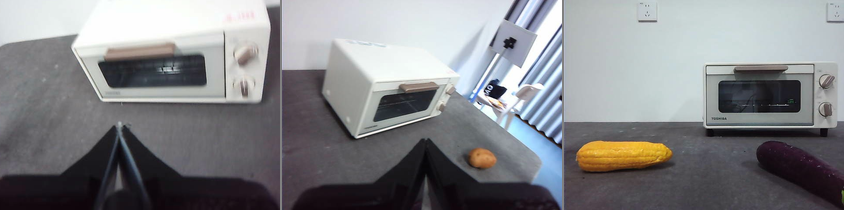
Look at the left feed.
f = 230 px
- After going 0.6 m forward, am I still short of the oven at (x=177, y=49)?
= No.
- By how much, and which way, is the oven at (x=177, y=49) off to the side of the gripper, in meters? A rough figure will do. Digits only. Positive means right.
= +0.11
